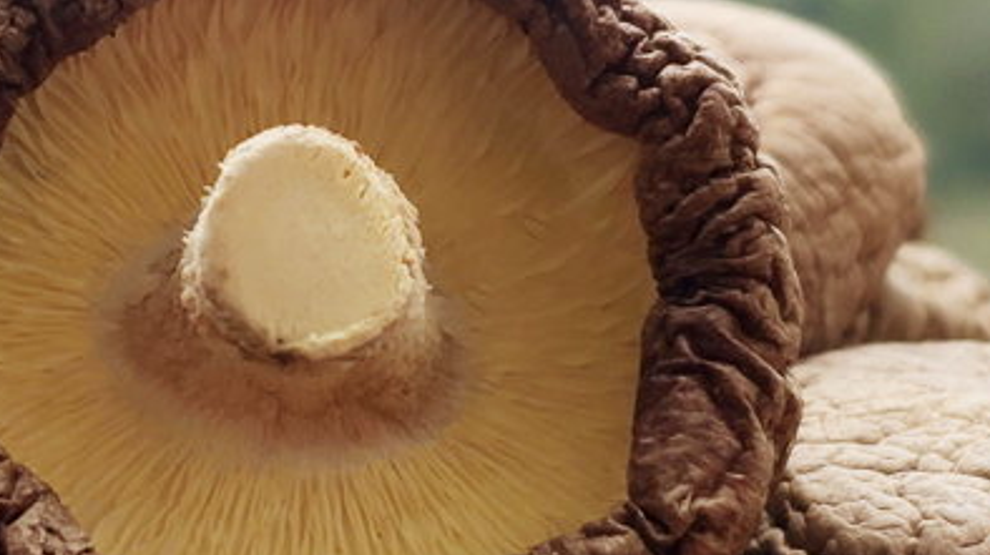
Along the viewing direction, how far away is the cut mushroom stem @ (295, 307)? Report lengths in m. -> 0.137 meters
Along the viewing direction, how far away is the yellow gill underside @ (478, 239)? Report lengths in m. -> 0.147 meters
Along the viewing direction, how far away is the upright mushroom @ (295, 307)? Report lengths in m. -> 0.137 meters
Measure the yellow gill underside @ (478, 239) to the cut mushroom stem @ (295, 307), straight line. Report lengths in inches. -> 0.6 inches
